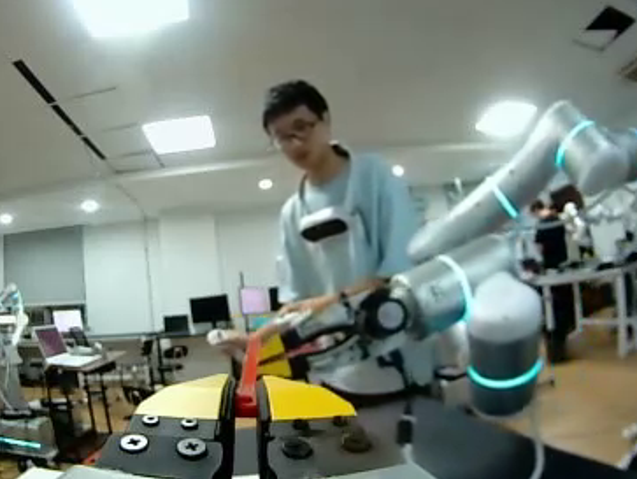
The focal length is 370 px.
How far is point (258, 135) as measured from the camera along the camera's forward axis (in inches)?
137.80

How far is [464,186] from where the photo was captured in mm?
5605

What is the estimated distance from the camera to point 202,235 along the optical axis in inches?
193.02

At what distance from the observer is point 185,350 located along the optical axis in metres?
3.607

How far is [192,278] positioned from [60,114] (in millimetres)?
2968

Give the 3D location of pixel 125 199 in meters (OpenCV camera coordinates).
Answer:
(-2.321, -0.478, 4.053)

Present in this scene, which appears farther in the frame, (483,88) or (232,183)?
(232,183)

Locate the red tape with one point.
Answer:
[244, 372]

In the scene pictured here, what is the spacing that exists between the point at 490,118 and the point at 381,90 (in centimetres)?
161.5

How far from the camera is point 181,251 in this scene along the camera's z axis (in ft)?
15.813

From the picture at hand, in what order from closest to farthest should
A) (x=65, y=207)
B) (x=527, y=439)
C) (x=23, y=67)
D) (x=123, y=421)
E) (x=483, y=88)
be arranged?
(x=527, y=439), (x=23, y=67), (x=123, y=421), (x=483, y=88), (x=65, y=207)

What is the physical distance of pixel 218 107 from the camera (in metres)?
2.821

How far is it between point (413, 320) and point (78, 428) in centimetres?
290.7

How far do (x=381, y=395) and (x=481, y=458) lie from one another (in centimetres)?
46.5

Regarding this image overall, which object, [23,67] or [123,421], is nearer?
[23,67]

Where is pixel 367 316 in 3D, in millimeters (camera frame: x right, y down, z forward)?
(60, 91, 433)

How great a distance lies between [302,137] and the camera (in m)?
0.905

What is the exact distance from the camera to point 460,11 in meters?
2.062
